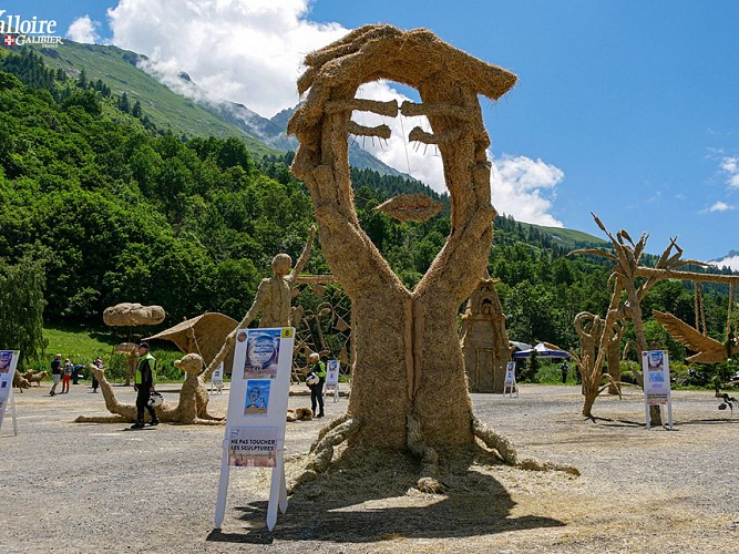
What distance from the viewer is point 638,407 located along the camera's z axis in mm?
19205

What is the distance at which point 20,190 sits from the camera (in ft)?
216

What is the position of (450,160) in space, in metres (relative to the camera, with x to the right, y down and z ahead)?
(1.05, -1.51, 9.02)

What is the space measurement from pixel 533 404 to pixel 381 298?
13.3 m

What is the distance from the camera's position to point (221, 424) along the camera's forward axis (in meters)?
13.4

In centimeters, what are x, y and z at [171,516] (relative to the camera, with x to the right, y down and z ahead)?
(-166, 200, 588)

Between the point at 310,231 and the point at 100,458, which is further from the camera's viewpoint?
the point at 310,231

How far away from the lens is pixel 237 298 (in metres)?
59.9

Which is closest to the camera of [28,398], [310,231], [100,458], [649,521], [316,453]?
[649,521]

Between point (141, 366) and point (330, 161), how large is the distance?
21.4 feet

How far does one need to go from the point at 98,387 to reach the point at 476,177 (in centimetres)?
2509

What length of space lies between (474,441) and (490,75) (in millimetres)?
4614

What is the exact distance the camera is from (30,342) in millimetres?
30299

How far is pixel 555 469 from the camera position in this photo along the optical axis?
25.9ft

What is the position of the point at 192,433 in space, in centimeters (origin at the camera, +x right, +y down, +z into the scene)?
(-303, 268, 1204)

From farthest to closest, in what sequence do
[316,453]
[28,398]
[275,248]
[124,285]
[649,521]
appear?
[275,248]
[124,285]
[28,398]
[316,453]
[649,521]

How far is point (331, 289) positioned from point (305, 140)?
129 feet

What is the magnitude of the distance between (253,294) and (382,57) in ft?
171

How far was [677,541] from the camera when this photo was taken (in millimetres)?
4850

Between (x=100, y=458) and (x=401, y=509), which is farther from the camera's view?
(x=100, y=458)

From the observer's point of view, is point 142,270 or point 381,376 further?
point 142,270

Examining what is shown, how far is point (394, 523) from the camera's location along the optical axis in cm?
564

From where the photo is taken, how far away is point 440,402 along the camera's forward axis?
8072 mm
